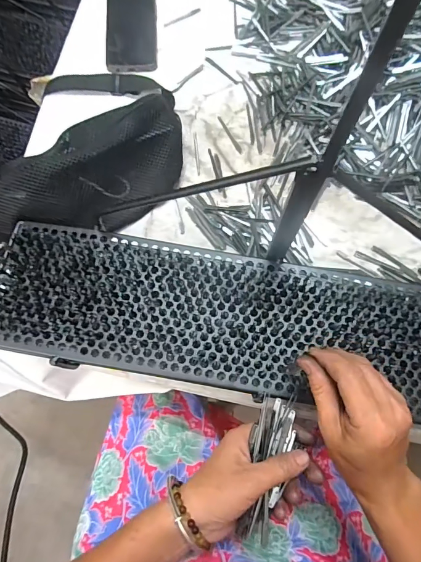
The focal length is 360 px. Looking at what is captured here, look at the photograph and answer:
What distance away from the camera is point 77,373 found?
0.483 meters

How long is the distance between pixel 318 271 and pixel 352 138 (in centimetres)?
23.7

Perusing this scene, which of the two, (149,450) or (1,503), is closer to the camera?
(149,450)

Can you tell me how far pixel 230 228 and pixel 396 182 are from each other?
0.785 ft

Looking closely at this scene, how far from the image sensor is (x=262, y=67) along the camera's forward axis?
559mm

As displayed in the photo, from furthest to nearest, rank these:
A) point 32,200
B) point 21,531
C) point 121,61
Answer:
point 21,531, point 121,61, point 32,200

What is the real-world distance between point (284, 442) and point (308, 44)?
56.9 centimetres

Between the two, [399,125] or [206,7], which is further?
[206,7]

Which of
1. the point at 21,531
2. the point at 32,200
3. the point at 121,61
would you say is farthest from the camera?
the point at 21,531

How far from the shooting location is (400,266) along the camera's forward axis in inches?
18.29

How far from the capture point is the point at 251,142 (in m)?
0.525

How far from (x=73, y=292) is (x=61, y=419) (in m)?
0.736

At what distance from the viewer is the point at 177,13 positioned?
0.593 meters

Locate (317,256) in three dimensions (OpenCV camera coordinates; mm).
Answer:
(140, -32, 468)

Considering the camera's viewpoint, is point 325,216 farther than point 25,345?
Yes

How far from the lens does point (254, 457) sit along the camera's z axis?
1.041 ft

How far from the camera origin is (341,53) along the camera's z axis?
0.550 meters

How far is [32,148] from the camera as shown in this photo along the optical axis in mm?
512

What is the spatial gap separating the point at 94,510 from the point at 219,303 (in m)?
0.287

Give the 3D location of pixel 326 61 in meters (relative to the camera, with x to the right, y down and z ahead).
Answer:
(0.176, -0.331, 0.553)

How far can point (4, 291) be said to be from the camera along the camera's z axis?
38.6cm

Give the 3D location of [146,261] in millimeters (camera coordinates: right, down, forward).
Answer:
(-69, -21, 393)

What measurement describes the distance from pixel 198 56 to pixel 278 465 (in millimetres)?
575
